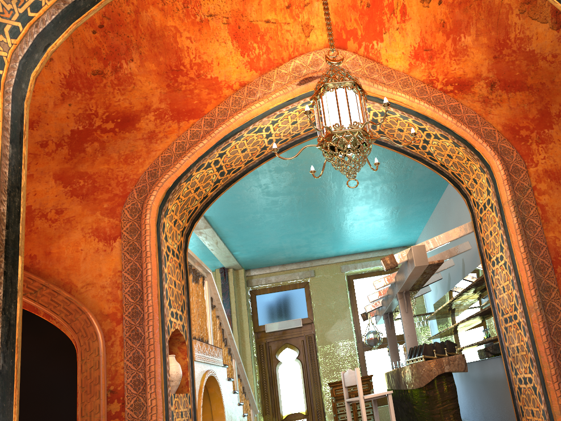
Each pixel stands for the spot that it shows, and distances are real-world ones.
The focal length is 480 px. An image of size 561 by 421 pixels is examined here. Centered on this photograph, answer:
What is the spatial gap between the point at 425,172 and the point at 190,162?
14.5 ft

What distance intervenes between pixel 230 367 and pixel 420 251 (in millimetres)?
4149

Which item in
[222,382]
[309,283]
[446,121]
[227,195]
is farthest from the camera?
[309,283]

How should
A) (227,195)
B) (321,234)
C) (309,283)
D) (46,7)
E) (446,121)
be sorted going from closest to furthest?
1. (46,7)
2. (446,121)
3. (227,195)
4. (321,234)
5. (309,283)

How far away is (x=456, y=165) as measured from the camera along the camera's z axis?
5757mm

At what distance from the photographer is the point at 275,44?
18.1ft

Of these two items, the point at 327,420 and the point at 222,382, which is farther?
the point at 327,420

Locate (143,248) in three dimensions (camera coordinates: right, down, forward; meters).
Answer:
(-1.25, 0.37, 5.00)

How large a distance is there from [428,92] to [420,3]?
0.96m

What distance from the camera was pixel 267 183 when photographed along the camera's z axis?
26.5 feet

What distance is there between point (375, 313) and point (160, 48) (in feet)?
23.3

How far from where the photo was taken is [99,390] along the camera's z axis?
463cm

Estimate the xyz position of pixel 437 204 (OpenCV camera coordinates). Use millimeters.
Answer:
(3252, -142, 9810)

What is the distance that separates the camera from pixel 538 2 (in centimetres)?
527

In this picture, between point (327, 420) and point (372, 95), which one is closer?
point (372, 95)

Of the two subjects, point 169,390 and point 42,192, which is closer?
point 169,390

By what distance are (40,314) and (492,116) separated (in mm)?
4929

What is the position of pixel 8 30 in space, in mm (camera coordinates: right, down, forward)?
(-1415, -942, 3055)

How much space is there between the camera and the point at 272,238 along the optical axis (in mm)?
10709

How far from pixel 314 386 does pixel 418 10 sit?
365 inches

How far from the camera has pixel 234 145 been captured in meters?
5.79

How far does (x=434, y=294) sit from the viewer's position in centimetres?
1093

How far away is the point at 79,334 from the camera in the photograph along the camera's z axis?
4.83 meters
